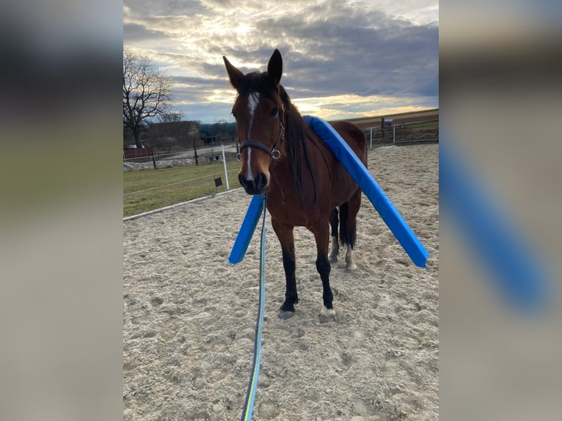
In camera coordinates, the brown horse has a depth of 2.57m.
